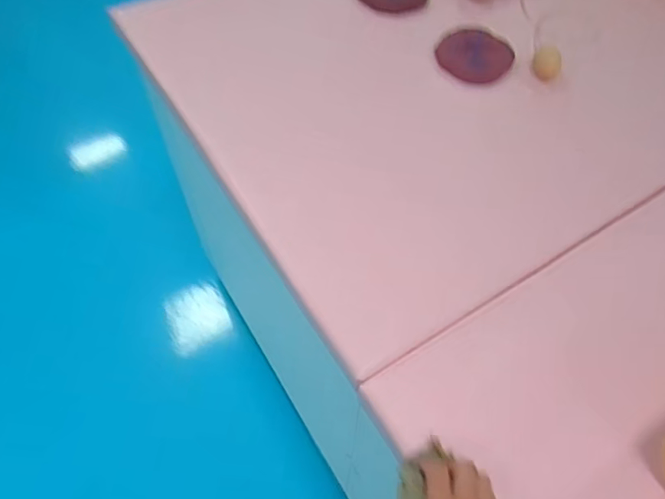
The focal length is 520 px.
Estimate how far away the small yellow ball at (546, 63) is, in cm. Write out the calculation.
Opposite edges: (547, 45), (546, 82)
Physical span ≈ 6.6 cm
Apparent span = √((547 - 546)² + (82 - 45)²) = 37 px
Distance from the camera = focal length × physical span / apparent span = 520 × 6.6 / 37 = 92.8 cm
